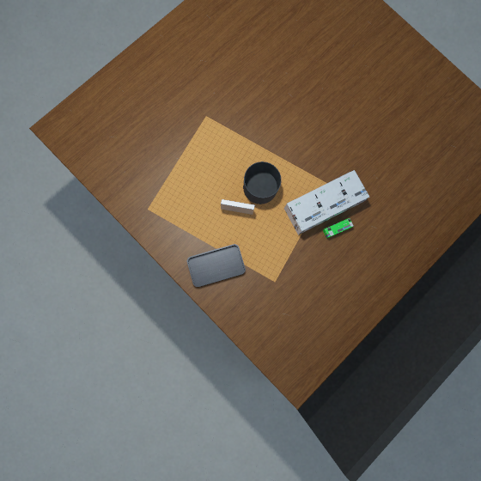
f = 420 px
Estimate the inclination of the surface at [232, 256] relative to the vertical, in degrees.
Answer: 90
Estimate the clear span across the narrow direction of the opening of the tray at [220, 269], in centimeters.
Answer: 7.0
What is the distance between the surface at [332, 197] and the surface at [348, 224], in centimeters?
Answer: 8.1
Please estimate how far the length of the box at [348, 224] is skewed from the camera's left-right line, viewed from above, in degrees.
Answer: 24
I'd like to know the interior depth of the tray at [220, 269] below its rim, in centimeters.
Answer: 0.9
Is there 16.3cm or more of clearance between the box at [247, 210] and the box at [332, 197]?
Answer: no
